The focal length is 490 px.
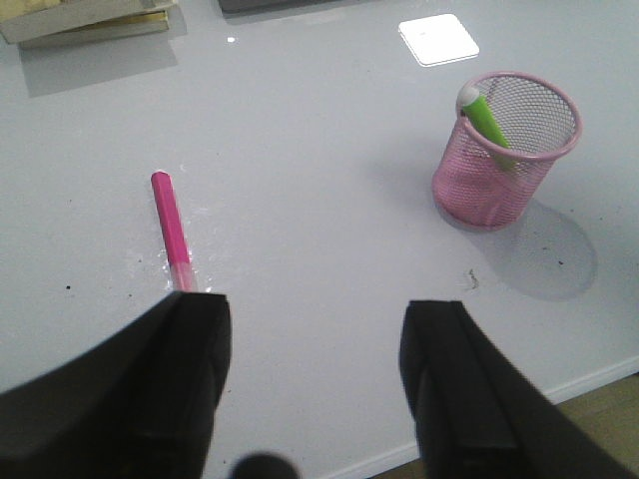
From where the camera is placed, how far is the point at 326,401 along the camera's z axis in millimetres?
333

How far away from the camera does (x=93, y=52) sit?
0.523 m

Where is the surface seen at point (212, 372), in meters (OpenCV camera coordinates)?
(-0.021, 0.030, 0.095)

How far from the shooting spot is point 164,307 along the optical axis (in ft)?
0.344

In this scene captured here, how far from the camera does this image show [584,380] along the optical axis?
0.347m

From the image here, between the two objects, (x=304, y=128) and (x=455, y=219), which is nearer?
(x=455, y=219)

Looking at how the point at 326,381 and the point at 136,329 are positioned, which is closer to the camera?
the point at 136,329

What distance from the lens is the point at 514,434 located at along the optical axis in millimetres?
74

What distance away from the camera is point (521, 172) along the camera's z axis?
0.343 meters

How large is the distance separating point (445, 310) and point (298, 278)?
0.920ft

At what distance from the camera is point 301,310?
0.369 metres

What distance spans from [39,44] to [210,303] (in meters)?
0.531

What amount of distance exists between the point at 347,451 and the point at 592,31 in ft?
1.742

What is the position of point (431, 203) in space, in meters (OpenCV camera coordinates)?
(0.097, -0.012, 0.427)

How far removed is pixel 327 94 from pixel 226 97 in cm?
10.3

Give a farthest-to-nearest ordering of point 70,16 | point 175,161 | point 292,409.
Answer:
point 70,16 → point 175,161 → point 292,409

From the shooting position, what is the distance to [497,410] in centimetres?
7.9

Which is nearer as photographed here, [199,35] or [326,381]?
[326,381]

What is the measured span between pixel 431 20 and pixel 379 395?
42.9 centimetres

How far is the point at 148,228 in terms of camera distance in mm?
405

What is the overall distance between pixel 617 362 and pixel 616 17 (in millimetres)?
433

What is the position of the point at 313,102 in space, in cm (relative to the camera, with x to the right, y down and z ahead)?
(-0.7, -11.6, 49.2)

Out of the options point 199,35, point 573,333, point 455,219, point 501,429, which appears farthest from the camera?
point 199,35
